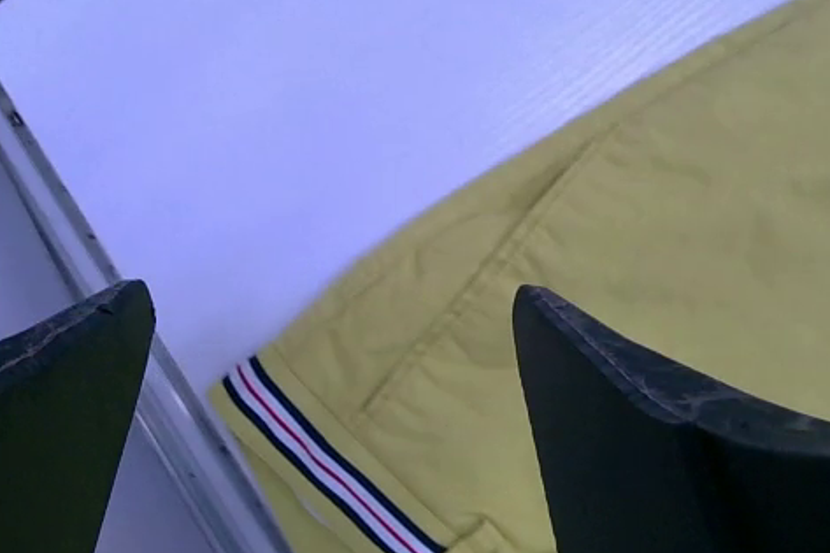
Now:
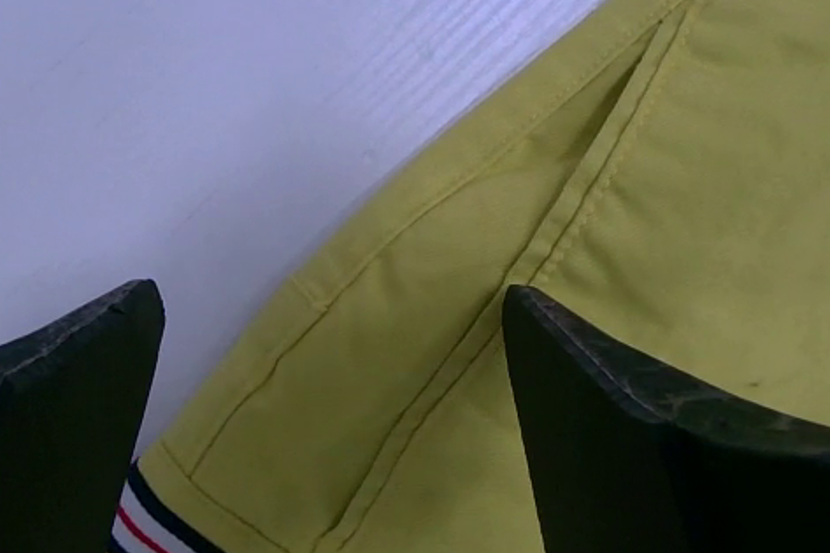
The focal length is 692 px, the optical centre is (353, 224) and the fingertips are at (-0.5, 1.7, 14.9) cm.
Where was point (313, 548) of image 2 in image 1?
[351, 415]
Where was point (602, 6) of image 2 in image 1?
[562, 128]
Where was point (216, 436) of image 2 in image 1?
[306, 342]
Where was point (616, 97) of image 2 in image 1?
[556, 178]
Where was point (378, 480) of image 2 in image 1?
[397, 377]
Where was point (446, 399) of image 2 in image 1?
[442, 337]
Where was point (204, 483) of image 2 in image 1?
[294, 368]
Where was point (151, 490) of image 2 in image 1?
[263, 369]
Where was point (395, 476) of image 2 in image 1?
[408, 379]
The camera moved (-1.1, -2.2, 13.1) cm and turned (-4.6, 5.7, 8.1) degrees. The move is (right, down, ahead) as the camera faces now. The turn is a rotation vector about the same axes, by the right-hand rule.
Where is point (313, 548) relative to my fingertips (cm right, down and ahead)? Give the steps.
Match in image 1: (351, 415)
Lens distortion: small
Corrected for the turn = (351, 415) rotated by (4.6, -5.7, -8.1) degrees = (306, 360)
Shift in y = 360 − 548 = -188 px
Pixels from centre = 360 − 224 = 136 px
Depth = (focal length × move down − pixels from centre × move ahead) / shift = (692 × (-2.2) − 136 × 13.1) / (-188) = (-1522.4 − 1781.6) / (-188) = -3304 / (-188) = 17.6 cm
Right of the camera = (x − centre x) × depth / focal length = (313 − 353) × 17.6 / 692 = -1.0 cm
Down from the camera = (y − centre y) × depth / focal length = (548 − 224) × 17.6 / 692 = 8.2 cm
Offset = (right, down, depth) − fingertips = (-1.0, 8.2, 17.6) − (-0.5, 1.7, 14.9) = (-0.5, 6.5, 2.7) cm
Between the fingers? no
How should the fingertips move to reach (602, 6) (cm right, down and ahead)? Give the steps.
Match in image 1: (562, 128)
Lens distortion: small
Corrected for the turn = (562, 128) rotated by (4.6, -5.7, -8.1) degrees = (472, 50)
Shift in x = 472 − 602 = -130 px
Pixels from centre = 472 − 353 = 119 px
Depth = (focal length × move right − pixels from centre × move ahead) / shift = (692 × (-1.1) − 119 × 13.1) / (-130) = (-761.2 − 1558.9) / (-130) = -2320.1 / (-130) = 17.8 cm
Right of the camera = (x − centre x) × depth / focal length = (602 − 353) × 17.8 / 692 = 6.4 cm
Down from the camera = (y − centre y) × depth / focal length = (6 − 224) × 17.8 / 692 = -5.6 cm
Offset = (right, down, depth) − fingertips = (6.4, -5.6, 17.8) − (-0.5, 1.7, 14.9) = (6.9, -7.3, 2.9) cm
Between the fingers? no
